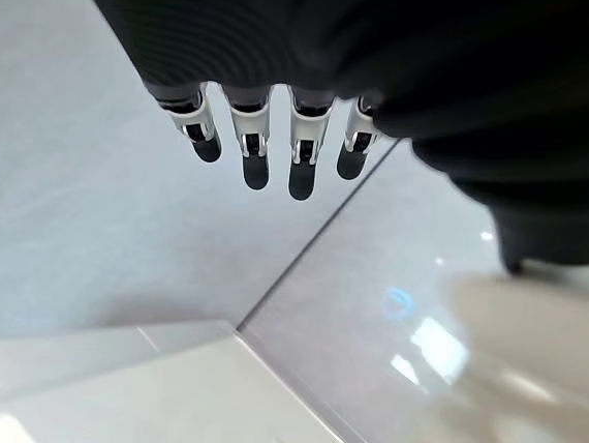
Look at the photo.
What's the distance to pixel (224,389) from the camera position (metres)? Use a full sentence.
The camera depth at pixel (224,389) is 0.272 m.
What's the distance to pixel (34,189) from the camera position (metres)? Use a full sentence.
The camera depth at pixel (34,189) is 0.532 m.
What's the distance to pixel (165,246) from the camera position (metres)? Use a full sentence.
The camera depth at pixel (165,246) is 0.492 m.
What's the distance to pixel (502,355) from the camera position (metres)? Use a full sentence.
The camera depth at pixel (502,355) is 0.235 m.
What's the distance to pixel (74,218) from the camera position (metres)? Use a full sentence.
The camera depth at pixel (74,218) is 0.512 m.
